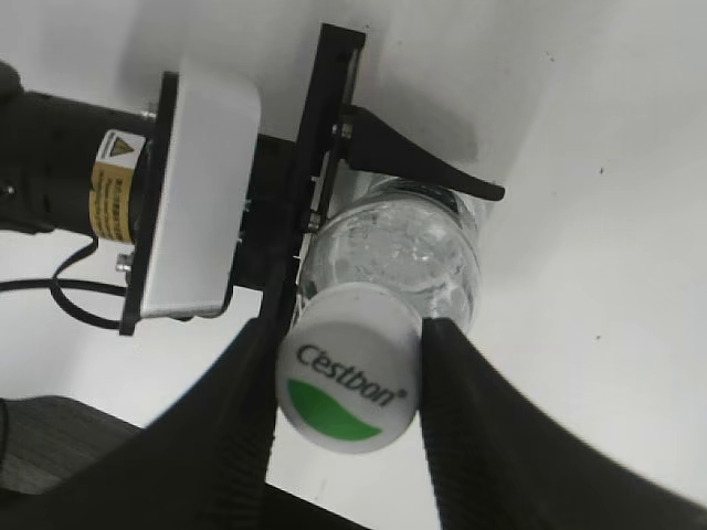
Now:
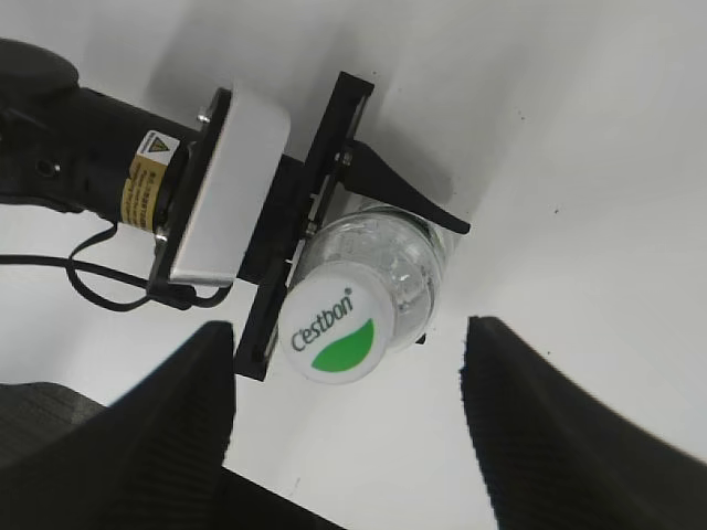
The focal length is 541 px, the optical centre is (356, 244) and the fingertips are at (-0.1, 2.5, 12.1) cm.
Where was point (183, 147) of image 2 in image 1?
[145, 147]
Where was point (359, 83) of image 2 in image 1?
[347, 34]
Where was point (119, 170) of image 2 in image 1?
[80, 182]
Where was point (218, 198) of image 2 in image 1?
[182, 213]
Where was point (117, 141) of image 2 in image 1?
[71, 150]
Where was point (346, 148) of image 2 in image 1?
[343, 117]
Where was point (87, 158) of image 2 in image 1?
[41, 174]
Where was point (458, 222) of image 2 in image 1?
[490, 187]
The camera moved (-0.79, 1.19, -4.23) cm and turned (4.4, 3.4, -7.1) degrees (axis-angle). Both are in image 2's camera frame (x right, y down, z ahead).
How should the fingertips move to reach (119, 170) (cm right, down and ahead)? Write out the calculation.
Match in image 1: (80, 182)
Lens distortion: small
Corrected for the turn = (80, 182) rotated by (-4.4, -3.4, 7.1) degrees = (48, 186)
Disparity in x = 48 − 119 = -71 px
Pixels from centre = 48 − 356 = -308 px
Depth = (focal length × move right − pixels from centre × move ahead) / disparity = (541 × (-0.79) − (-308) × (-4.23)) / (-71) = (-427.39 − 1302.84) / (-71) = -1730.23 / (-71) = 24.4 cm
Right of the camera = (x − centre x) × depth / focal length = (119 − 356) × 24.4 / 541 = -10.7 cm
Down from the camera = (y − centre y) × depth / focal length = (170 − 244) × 24.4 / 541 = -3.3 cm
Offset = (right, down, depth) − fingertips = (-10.7, -3.3, 24.4) − (-0.1, 2.5, 12.1) = (-10.6, -5.8, 12.3) cm
Would the fingertips close on that exact spot? no
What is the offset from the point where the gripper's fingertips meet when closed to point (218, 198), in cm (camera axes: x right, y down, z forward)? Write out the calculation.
Match in image 1: (182, 213)
Lens distortion: small
Corrected for the turn = (182, 213) rotated by (-4.4, -3.4, 7.1) degrees = (149, 231)
Disparity in x = 149 − 218 = -69 px
Pixels from centre = 149 − 356 = -207 px
Depth = (focal length × move right − pixels from centre × move ahead) / disparity = (541 × (-0.79) − (-207) × (-4.23)) / (-69) = (-427.39 − 875.61) / (-69) = -1303 / (-69) = 18.9 cm
Right of the camera = (x − centre x) × depth / focal length = (218 − 356) × 18.9 / 541 = -4.8 cm
Down from the camera = (y − centre y) × depth / focal length = (198 − 244) × 18.9 / 541 = -1.6 cm
Offset = (right, down, depth) − fingertips = (-4.8, -1.6, 18.9) − (-0.1, 2.5, 12.1) = (-4.7, -4.1, 6.8) cm
Would the fingertips close on that exact spot? no
